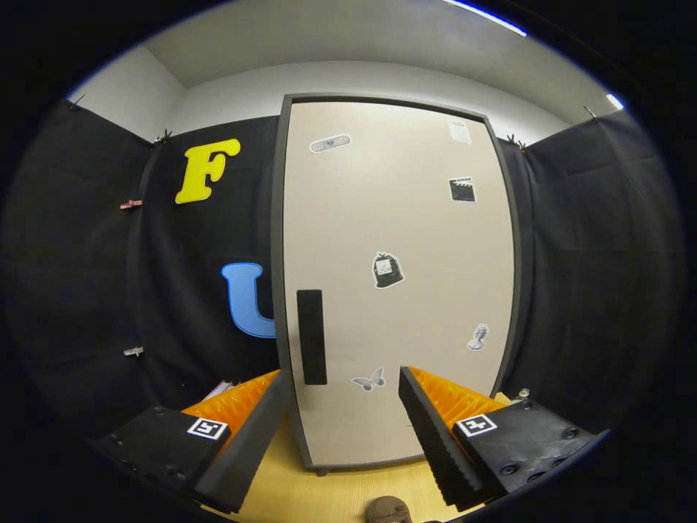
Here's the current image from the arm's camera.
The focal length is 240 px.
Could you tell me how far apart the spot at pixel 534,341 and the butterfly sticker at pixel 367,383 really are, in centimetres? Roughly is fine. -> 98
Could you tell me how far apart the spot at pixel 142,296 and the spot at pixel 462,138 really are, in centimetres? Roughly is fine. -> 110
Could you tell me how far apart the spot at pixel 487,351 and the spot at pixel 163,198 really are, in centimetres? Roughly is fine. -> 115
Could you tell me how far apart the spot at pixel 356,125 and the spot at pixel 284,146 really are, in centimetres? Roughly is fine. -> 11
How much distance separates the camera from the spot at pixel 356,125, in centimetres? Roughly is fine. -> 30
